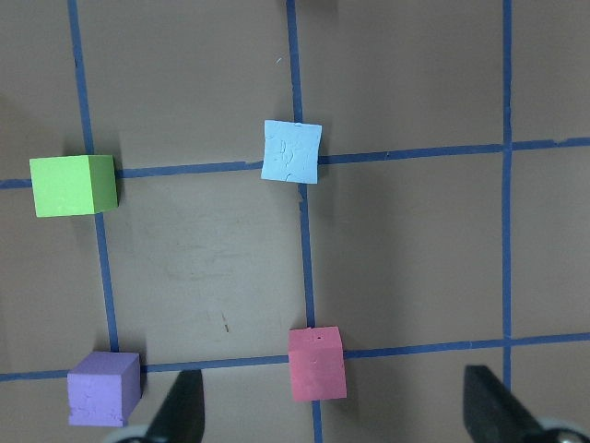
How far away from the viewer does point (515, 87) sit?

It's 486 millimetres away.

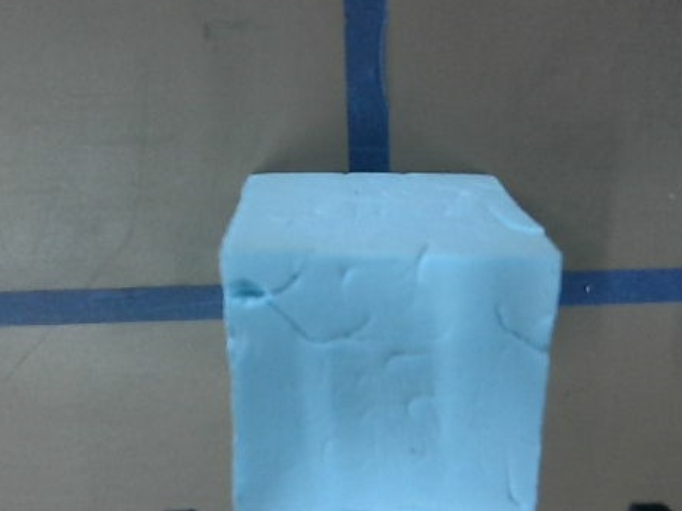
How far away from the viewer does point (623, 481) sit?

It's 208 millimetres away.

